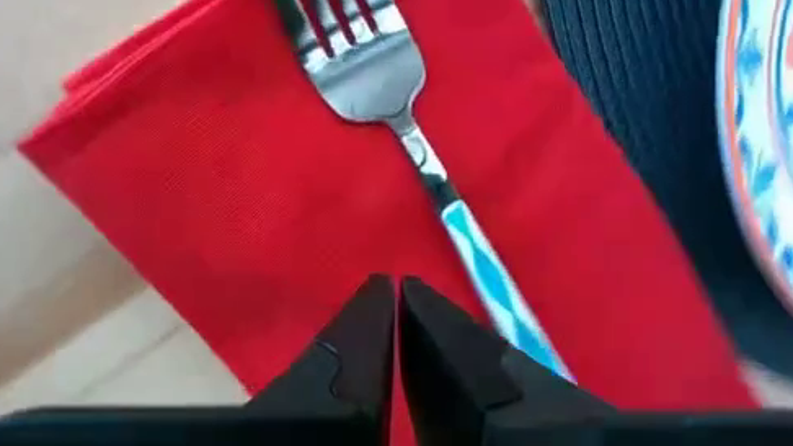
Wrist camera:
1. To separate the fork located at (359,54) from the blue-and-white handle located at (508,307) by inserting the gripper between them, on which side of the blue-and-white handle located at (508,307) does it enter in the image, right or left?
left
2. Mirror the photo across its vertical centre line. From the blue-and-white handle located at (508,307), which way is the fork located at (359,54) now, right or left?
right
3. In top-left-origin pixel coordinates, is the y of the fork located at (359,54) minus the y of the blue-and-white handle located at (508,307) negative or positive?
negative
